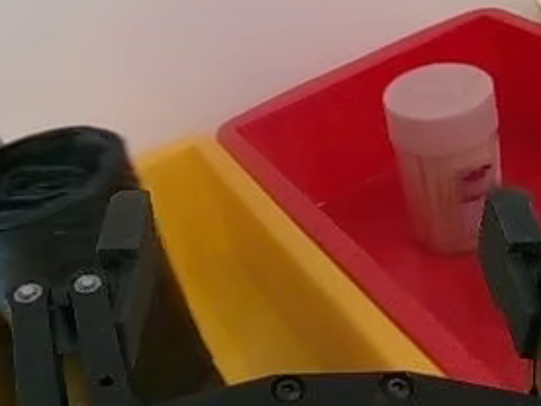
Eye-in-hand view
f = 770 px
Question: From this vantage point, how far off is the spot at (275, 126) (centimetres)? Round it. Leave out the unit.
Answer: 42

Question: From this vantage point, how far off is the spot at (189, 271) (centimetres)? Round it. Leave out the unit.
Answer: 42

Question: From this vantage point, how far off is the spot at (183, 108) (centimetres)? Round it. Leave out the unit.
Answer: 47

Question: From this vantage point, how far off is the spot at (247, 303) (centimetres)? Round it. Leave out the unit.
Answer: 40

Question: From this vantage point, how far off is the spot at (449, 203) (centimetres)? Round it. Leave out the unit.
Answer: 38

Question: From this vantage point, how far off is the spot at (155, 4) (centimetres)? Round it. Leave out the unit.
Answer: 43

